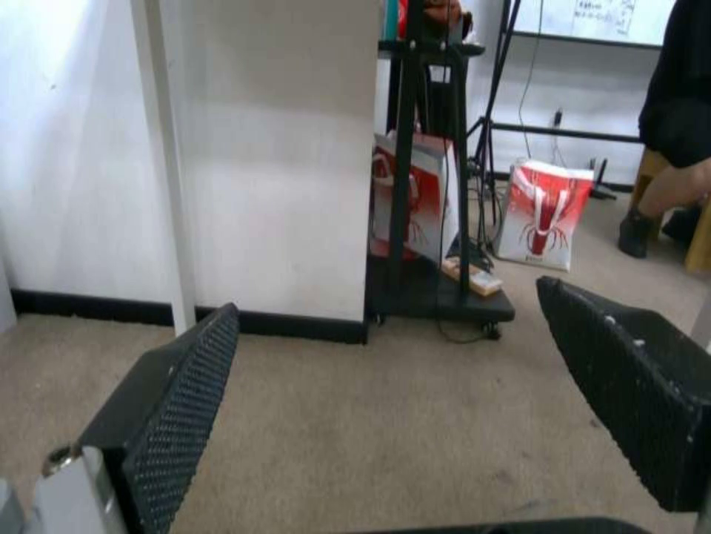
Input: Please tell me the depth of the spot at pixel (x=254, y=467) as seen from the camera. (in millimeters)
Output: 628
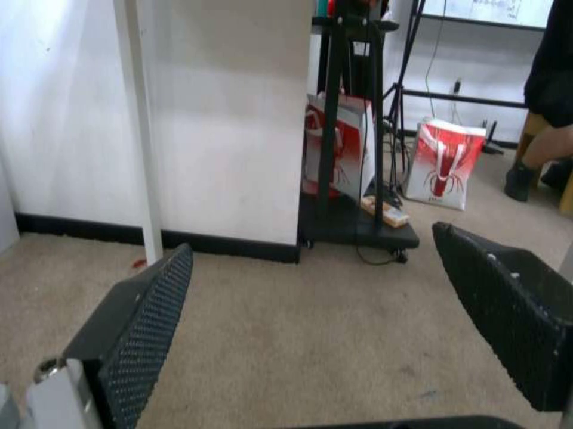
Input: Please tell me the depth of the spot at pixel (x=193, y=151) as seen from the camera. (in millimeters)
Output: 845
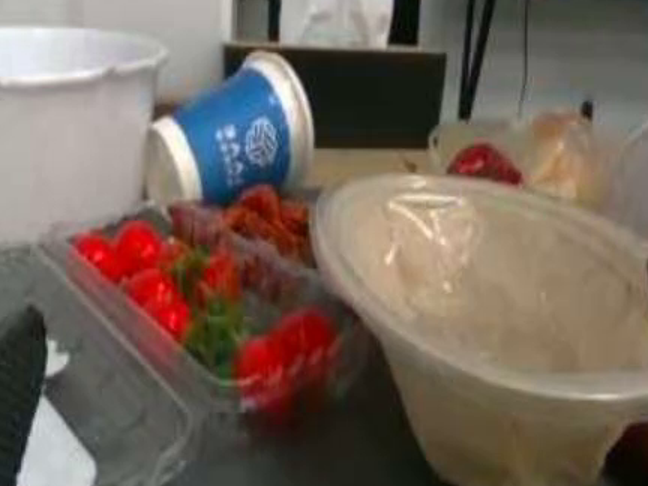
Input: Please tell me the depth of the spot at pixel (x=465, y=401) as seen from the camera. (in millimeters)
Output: 247
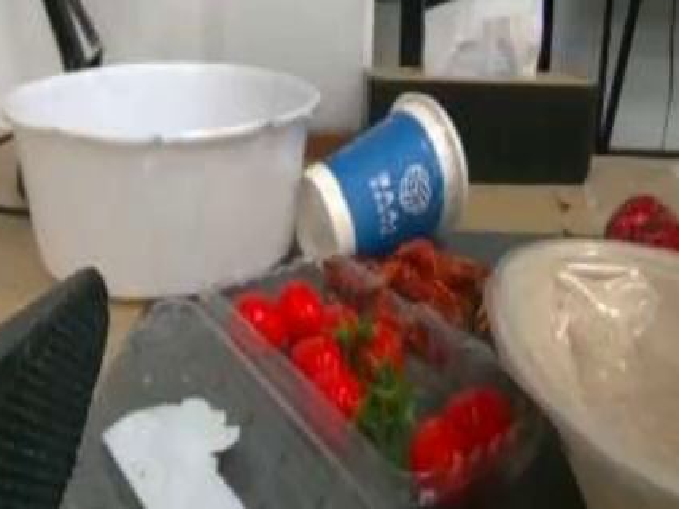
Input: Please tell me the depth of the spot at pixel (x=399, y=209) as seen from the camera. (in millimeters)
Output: 549
